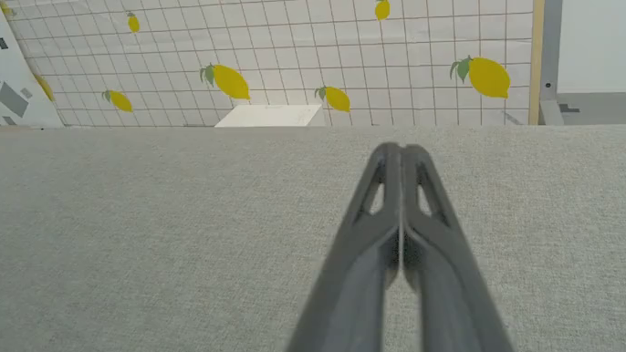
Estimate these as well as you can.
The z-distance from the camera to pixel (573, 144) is 35 centimeters.
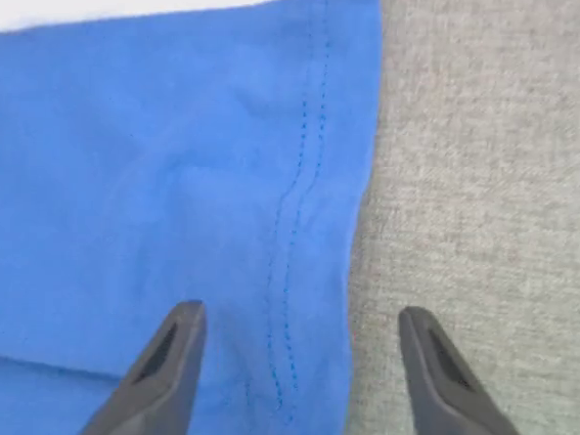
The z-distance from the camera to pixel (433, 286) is 12 centimeters.
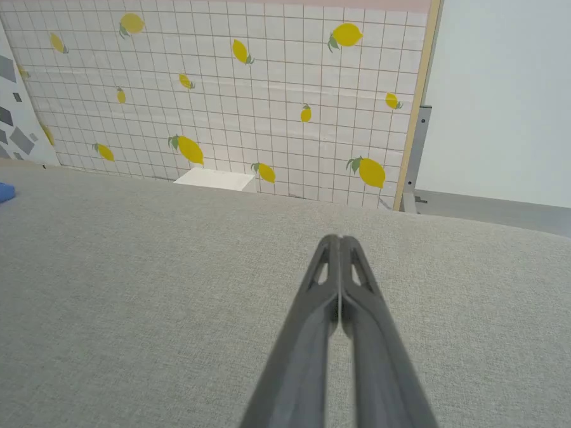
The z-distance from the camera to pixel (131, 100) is 103 centimeters.
